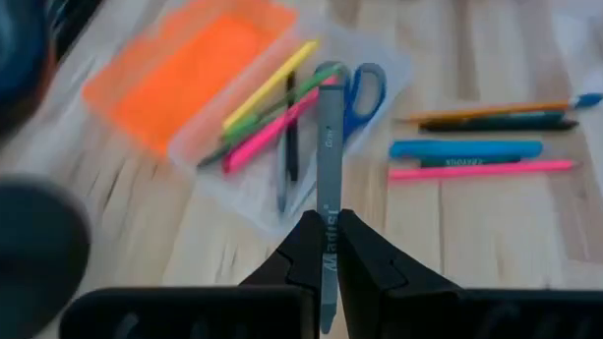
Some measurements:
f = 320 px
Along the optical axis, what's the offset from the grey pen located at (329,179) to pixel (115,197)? About 19.5 centimeters.
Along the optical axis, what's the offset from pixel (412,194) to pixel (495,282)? About -3.9 centimeters.
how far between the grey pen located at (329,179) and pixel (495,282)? About 21.3 centimeters.
